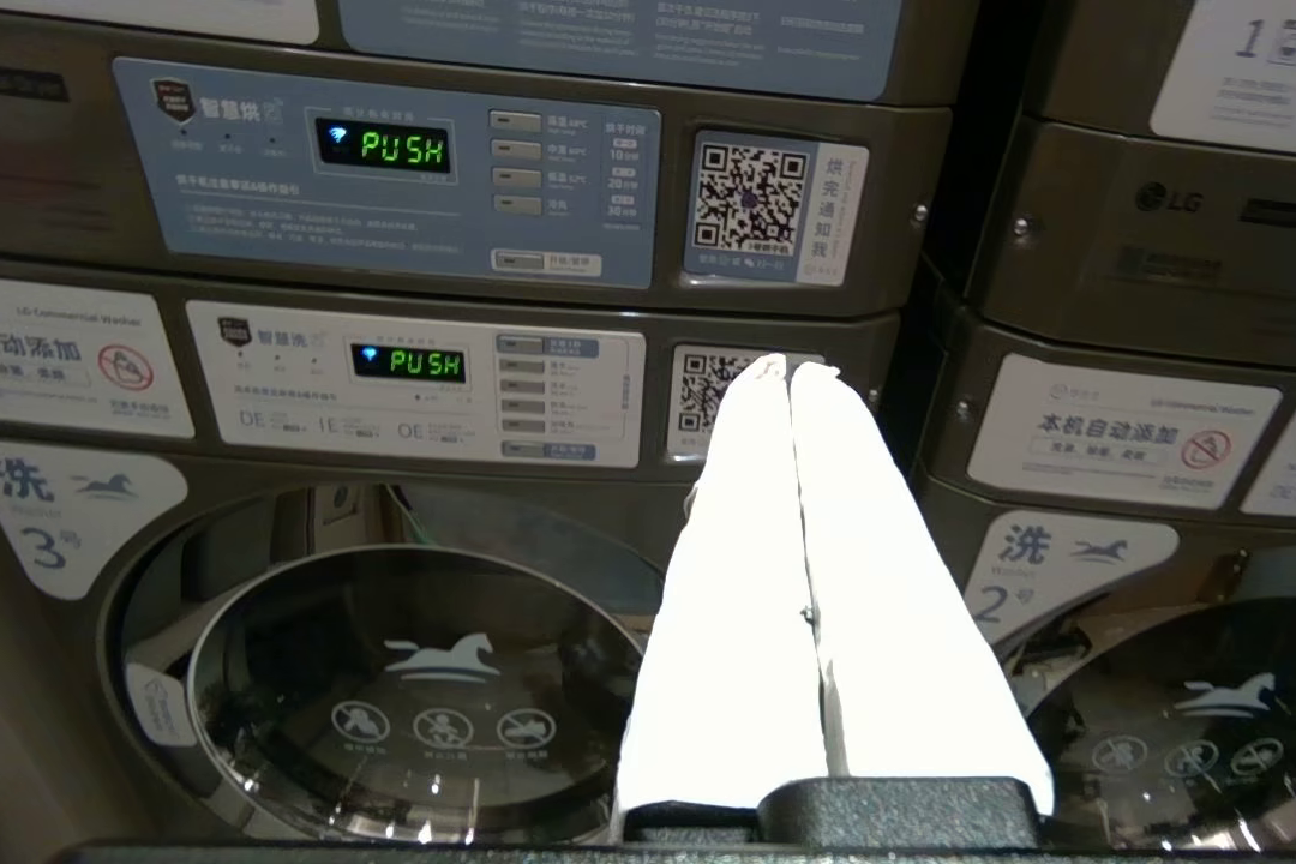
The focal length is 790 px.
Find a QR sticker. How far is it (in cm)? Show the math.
Pixel: (749, 202)
Edge pixels: (697, 194), (802, 205)
Span in pixels = √((802 − 697)² + (205 − 194)²) = 106 px
Actual span ≈ 6.3 cm
Depth = focal length × actual span / span in pixels = 790 × 6.3 / 106 = 47.0 cm
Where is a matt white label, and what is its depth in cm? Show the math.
Pixel: (1117, 436)
Edge pixels: (985, 418), (1249, 453)
Span in pixels = √((1249 − 985)² + (453 − 418)²) = 266 px
Actual span ≈ 19.5 cm
Depth = focal length × actual span / span in pixels = 790 × 19.5 / 266 = 57.9 cm
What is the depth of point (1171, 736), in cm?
77.6
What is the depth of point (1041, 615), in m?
0.658
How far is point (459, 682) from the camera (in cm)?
70.3
